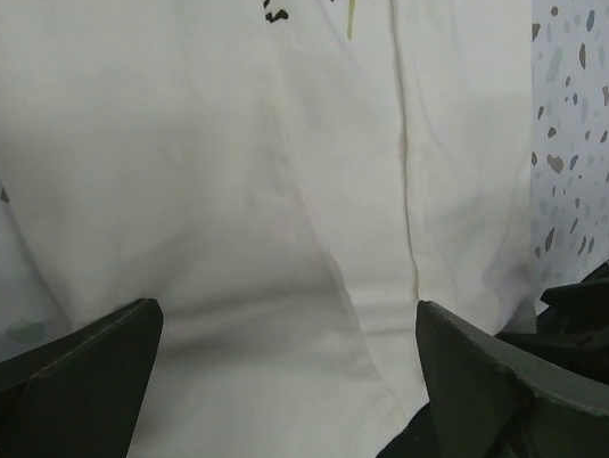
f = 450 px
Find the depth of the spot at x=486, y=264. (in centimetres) Close to 29.0 centimetres.
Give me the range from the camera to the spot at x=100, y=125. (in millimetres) About 131 millimetres from the camera.
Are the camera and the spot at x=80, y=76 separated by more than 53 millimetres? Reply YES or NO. YES
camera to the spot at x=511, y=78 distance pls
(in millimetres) It's about 272 millimetres away.
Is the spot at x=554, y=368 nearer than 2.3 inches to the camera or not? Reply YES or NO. NO
